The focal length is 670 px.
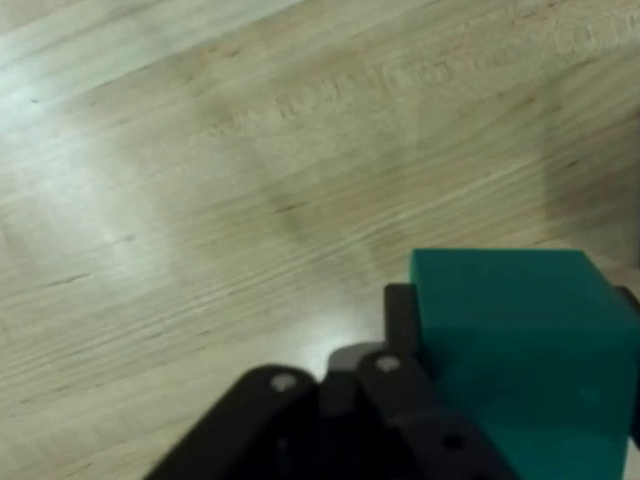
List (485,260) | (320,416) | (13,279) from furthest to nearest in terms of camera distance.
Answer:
(13,279) → (485,260) → (320,416)

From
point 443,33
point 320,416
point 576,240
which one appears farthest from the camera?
point 576,240

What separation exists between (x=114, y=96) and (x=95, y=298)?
0.080 meters

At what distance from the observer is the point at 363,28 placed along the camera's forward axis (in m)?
0.228

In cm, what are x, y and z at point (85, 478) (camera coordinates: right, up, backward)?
(-10.1, -10.5, -30.4)

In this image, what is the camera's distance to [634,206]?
24.1 cm

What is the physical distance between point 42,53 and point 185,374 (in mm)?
131

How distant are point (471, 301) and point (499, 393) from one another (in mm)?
21

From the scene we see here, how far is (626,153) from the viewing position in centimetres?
23.5

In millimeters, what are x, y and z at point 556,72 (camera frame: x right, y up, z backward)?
(82, 58, -227)

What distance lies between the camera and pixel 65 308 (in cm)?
27.5

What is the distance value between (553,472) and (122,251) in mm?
182

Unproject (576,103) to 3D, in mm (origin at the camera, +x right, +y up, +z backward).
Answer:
(90, 48, -230)

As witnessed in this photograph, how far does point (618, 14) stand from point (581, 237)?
80mm

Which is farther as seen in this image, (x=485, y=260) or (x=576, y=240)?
(x=576, y=240)

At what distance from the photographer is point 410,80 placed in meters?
0.232

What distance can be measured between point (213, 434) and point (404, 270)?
6.41 inches

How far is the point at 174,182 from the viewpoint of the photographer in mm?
253

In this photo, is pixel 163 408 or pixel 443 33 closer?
pixel 443 33

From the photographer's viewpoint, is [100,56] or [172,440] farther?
[172,440]

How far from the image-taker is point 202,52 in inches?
9.27

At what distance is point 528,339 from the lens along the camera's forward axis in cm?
13.0

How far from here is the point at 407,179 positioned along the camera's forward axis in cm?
24.5
